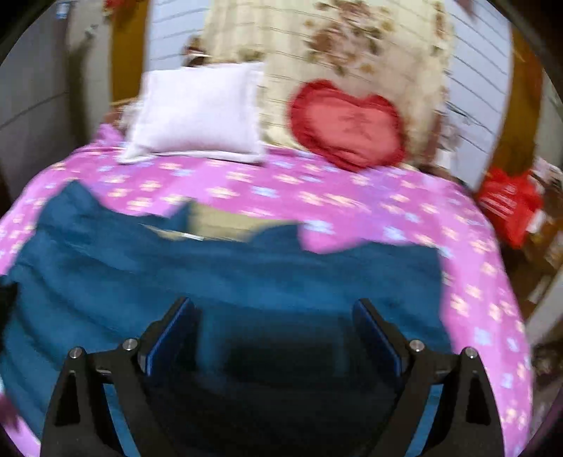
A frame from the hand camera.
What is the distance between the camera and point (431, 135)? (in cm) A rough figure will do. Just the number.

52

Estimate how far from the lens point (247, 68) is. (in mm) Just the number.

537

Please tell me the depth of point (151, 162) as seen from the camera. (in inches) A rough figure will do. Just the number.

19

